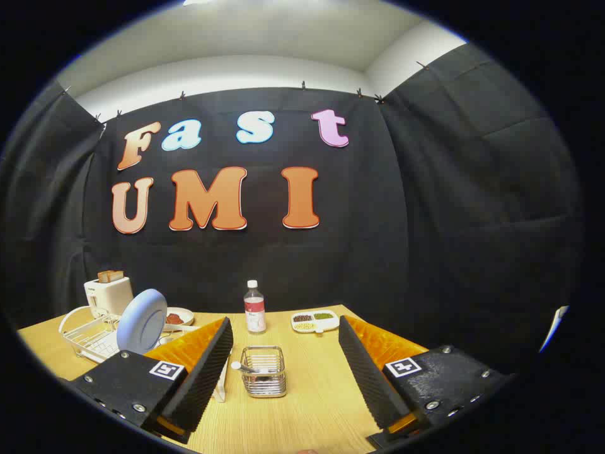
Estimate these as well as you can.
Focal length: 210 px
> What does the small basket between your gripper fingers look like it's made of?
It looks like it's made of metal wire.
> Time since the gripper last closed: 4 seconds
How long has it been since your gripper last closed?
It has been 4 seconds since my gripper last closed.
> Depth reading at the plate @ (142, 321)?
roughly 9.3 inches
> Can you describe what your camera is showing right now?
I see my two gripper fingers over a wooden table holding a wire basket, a bottle, a divided tray, a toaster and a rack with a blue round item, in front of black curtains with colourful letters spelling 'Fast UMI'.
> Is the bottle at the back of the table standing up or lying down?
The bottle is standing upright.
